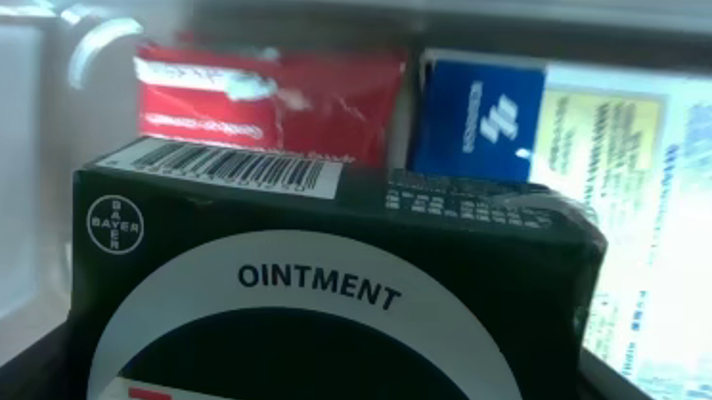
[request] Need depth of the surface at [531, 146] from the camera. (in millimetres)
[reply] 157 millimetres
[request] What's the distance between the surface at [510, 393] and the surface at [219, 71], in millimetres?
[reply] 108 millimetres
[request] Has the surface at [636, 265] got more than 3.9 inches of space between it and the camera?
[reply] yes
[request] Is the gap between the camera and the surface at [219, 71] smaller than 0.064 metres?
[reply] no
